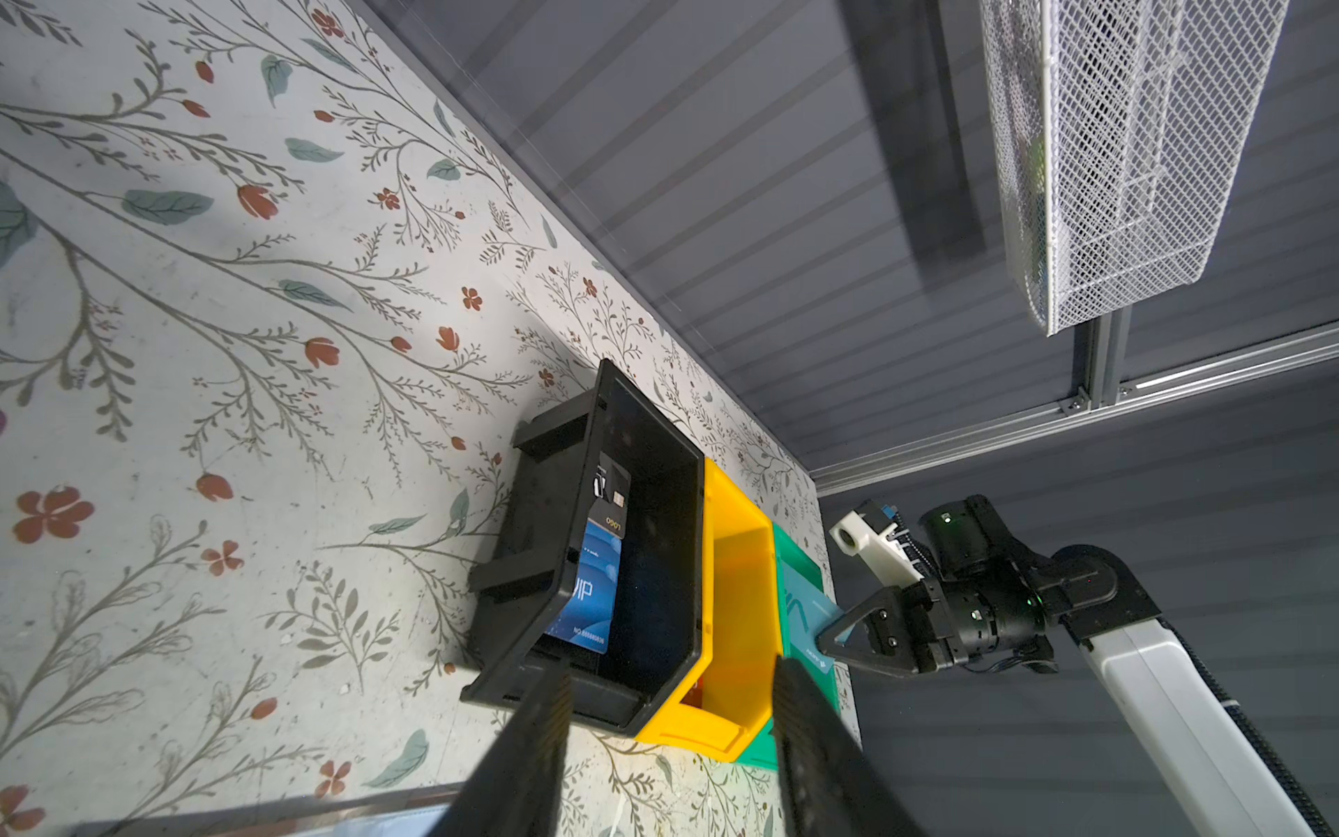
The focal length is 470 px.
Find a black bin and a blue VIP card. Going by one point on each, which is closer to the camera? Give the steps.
Black bin: at (537, 573), depth ≈ 22.5 cm
Blue VIP card: at (579, 626), depth ≈ 28.9 cm
Comparison: 22.5 < 28.9
Closer to the camera: black bin
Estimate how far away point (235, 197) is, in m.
0.220
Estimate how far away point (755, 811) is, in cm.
41.3
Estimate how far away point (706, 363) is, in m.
0.658
